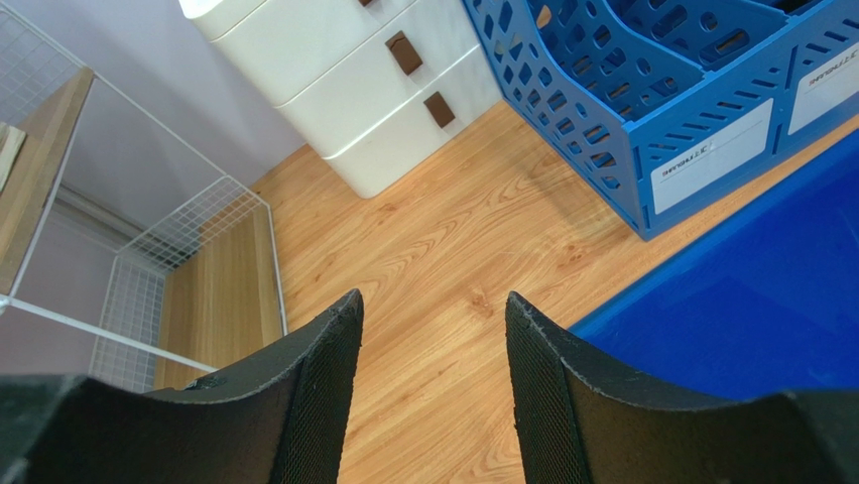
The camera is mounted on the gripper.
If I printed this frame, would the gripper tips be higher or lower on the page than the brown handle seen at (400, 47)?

lower

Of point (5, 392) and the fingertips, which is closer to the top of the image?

the fingertips

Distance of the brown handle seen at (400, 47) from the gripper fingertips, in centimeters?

34.6

